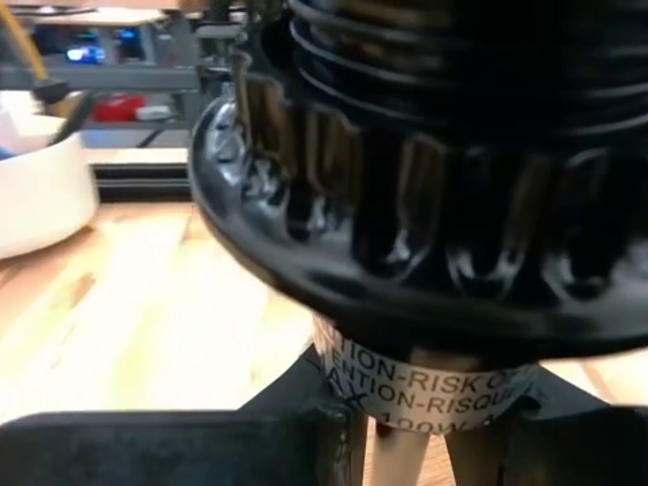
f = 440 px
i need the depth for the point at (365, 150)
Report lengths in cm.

4.7 cm

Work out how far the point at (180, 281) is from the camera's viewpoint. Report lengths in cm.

37.6 cm

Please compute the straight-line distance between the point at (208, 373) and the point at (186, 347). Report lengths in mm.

30 mm

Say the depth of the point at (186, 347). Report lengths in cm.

31.0 cm

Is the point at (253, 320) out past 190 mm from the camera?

yes

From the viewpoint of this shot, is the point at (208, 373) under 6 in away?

no

